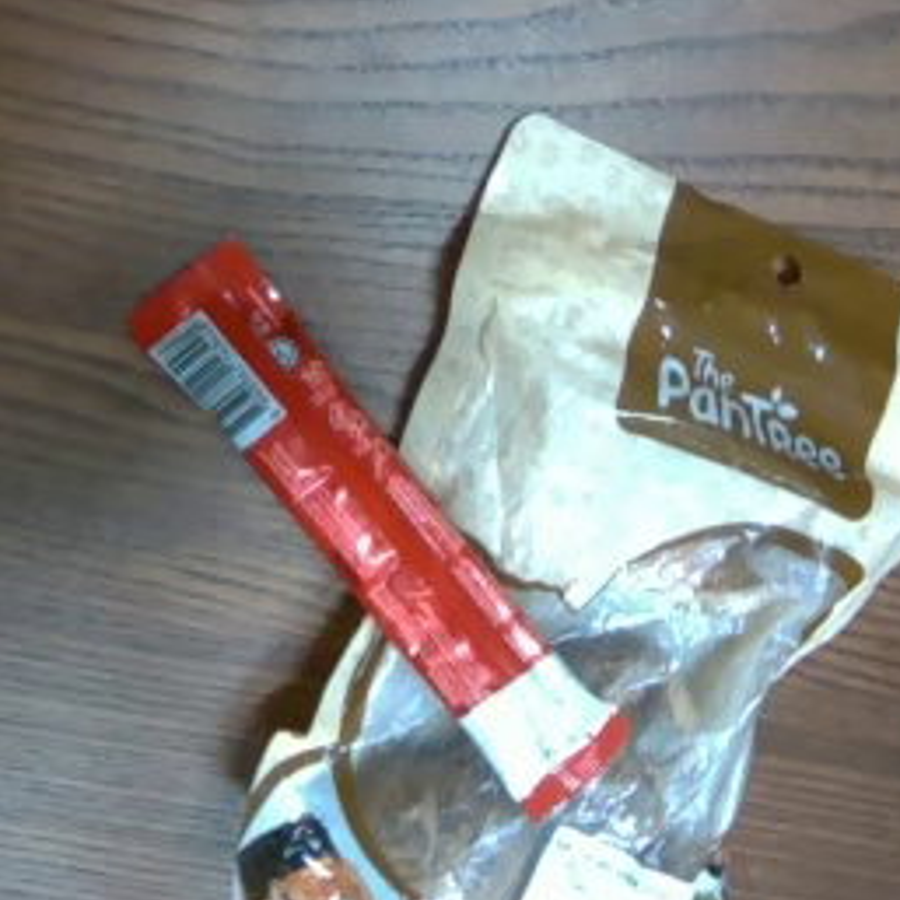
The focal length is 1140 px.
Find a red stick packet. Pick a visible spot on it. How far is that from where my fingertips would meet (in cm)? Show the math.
Where the fingertips would meet: at (323, 772), depth: about 9.5 cm
Red stick packet: at (215, 327), depth: about 26.4 cm
Forward = object depth - fingertip depth = 26.4 - 9.5 = 16.9 cm
Right of the fingertips: about -2.7 cm
Down from the fingertips: about -4.4 cm
Straight-line distance = sqrt(forward^2 + right^2 + down^2) = sqrt(16.9^2 + (-2.7)^2 + (-4.4)^2) = 17.7 cm
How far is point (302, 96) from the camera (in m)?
0.260
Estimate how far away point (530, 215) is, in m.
0.266
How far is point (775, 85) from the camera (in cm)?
27.2
